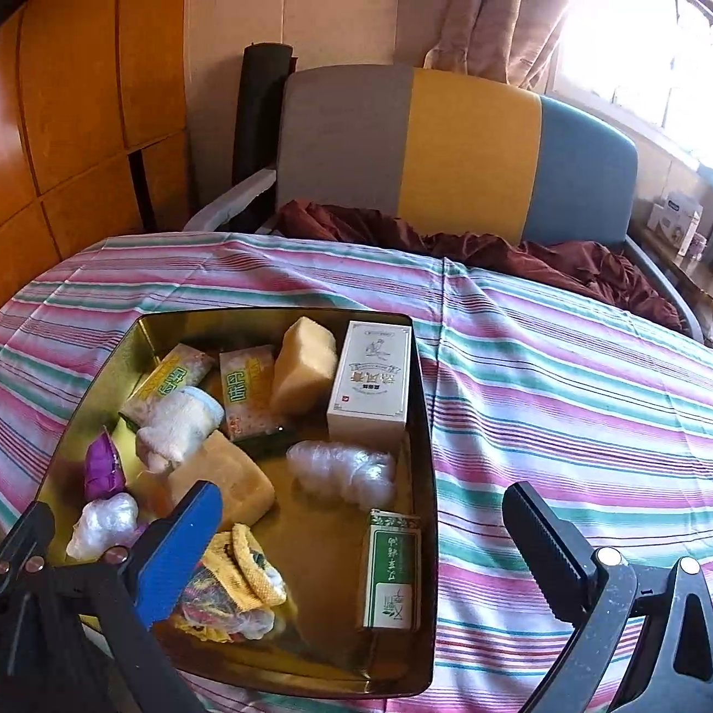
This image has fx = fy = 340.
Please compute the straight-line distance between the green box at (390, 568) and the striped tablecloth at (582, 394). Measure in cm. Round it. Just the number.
28
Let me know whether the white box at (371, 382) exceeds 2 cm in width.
yes
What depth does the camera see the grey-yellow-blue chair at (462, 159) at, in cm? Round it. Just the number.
75
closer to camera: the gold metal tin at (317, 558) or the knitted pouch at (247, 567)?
knitted pouch
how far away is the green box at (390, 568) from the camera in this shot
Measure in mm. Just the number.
161
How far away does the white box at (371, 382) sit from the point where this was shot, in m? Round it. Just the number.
0.23
